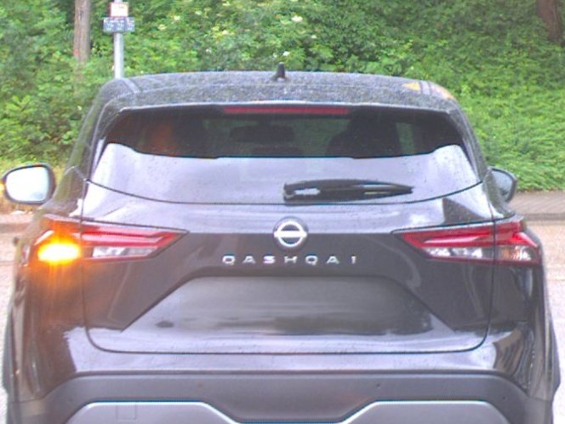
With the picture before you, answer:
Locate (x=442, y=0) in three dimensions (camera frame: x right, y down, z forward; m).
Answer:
(2.60, -3.42, 47.35)

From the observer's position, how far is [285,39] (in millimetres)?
44222

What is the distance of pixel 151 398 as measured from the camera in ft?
28.8

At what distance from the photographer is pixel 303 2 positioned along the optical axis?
4424 centimetres

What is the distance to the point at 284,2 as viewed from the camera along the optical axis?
44675 millimetres

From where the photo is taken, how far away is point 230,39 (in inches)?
1690

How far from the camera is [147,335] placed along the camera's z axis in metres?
8.78

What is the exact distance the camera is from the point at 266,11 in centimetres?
4395

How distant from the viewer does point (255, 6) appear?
44044 millimetres

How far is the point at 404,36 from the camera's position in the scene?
4585 centimetres
